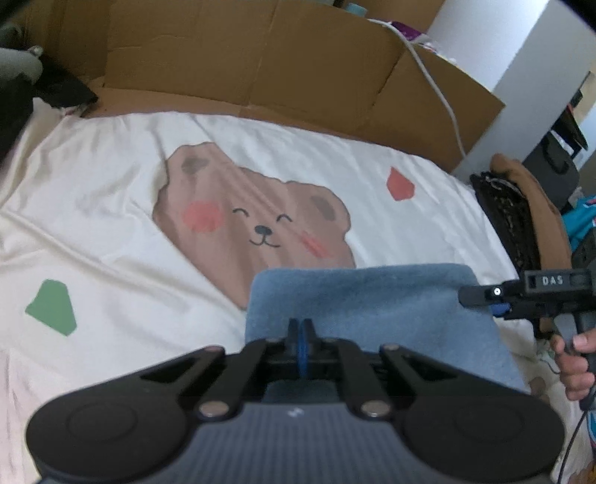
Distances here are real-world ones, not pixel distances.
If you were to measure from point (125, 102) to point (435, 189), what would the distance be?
0.545 m

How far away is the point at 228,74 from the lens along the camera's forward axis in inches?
14.25

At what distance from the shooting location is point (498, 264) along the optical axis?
366 millimetres

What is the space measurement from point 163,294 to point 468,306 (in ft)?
0.783

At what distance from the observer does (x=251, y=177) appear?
11.25 inches

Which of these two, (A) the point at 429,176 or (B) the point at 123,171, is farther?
(A) the point at 429,176

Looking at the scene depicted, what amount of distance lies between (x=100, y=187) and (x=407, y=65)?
1.527 ft

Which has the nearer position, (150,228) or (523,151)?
(150,228)

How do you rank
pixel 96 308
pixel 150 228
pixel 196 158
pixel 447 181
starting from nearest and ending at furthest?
pixel 96 308
pixel 150 228
pixel 196 158
pixel 447 181

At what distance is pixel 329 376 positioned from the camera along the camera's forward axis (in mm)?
92

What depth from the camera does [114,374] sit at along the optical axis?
13.7cm

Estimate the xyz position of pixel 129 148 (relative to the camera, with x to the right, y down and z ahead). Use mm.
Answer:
(-194, -123, 249)

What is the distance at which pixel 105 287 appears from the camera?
0.166 m

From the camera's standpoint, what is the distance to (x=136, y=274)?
0.179m

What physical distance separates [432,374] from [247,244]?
188 mm

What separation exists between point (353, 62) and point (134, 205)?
0.380 metres

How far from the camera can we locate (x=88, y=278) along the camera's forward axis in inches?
6.44

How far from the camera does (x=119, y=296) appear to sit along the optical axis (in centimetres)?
16.8

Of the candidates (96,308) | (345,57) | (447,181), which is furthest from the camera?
(447,181)

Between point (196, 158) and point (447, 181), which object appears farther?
point (447, 181)

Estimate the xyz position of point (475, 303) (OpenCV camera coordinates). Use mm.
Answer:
(145, 39, 190)

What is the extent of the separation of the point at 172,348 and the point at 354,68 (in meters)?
0.451

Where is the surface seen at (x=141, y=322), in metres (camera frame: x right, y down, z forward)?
(-0.111, 0.047, 0.164)
